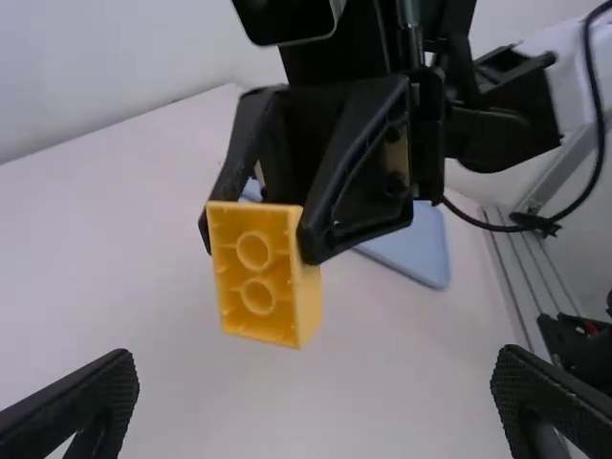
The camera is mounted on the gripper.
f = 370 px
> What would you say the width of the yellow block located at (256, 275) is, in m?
0.035
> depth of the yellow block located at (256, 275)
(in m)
0.121
